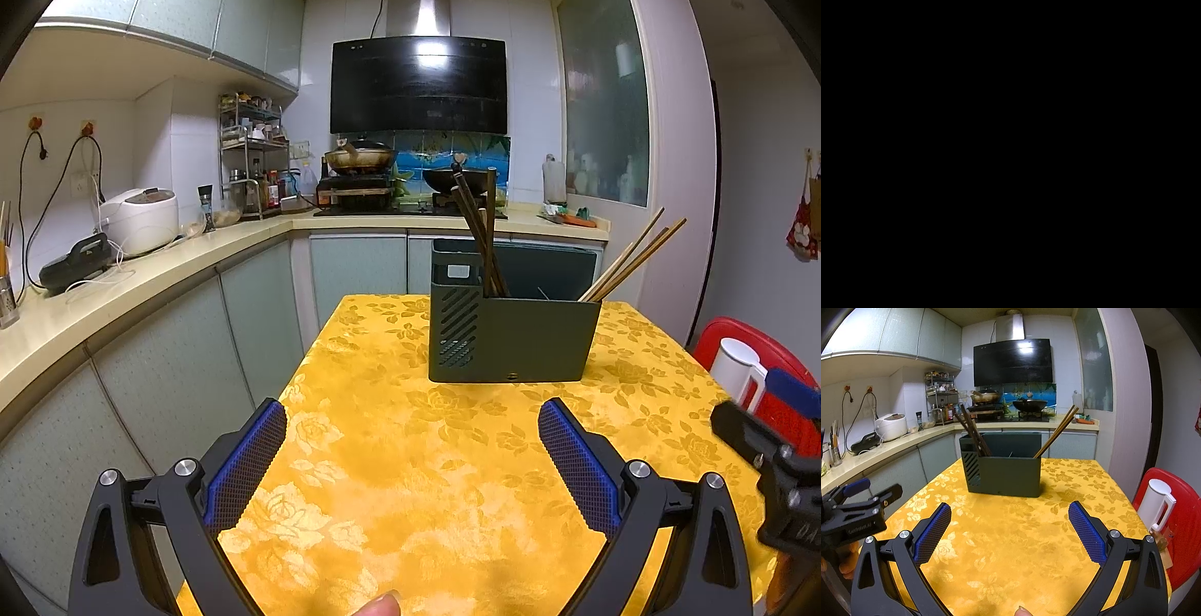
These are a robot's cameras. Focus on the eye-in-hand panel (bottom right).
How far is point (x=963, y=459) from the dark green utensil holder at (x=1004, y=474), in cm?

About 11.8cm apart.

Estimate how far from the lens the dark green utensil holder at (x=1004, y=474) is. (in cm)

I'd estimate 37.2cm.

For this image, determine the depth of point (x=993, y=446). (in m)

It's about 0.395m away.

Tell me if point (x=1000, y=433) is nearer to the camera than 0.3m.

no

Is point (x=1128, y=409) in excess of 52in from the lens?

no

